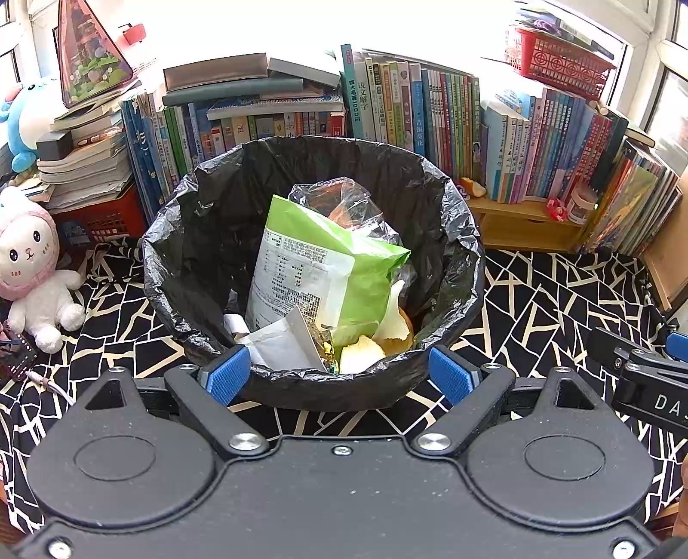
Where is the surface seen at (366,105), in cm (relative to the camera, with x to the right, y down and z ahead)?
(3.9, -25.4, 44.4)

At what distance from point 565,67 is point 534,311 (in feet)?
1.408

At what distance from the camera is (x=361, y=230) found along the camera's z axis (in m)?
0.297

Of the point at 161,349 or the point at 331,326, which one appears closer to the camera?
the point at 331,326

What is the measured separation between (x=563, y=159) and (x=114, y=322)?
83.7 centimetres

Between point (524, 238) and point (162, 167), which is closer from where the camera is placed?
point (162, 167)

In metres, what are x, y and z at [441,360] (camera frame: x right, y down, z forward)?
(0.040, 0.035, 0.119)

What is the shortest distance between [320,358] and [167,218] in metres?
0.176

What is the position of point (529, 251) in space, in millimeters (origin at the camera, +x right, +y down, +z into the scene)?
(369, -39, 549)

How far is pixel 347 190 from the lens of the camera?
0.285m

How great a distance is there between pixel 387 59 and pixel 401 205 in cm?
26.2

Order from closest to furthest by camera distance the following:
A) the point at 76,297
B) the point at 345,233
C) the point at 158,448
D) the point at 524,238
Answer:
the point at 158,448 < the point at 345,233 < the point at 76,297 < the point at 524,238

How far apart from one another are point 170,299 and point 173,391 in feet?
0.430

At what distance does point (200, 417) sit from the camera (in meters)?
0.065

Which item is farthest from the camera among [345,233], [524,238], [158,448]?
[524,238]

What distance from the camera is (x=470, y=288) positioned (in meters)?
0.194

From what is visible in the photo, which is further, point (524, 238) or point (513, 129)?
point (524, 238)

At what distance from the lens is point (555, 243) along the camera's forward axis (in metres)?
0.561

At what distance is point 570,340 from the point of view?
424 millimetres

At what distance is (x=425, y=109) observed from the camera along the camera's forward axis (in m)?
0.455

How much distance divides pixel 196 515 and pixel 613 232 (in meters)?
0.752

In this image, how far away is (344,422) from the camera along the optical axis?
0.349 m

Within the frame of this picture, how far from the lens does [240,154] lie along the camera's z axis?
32.2 centimetres
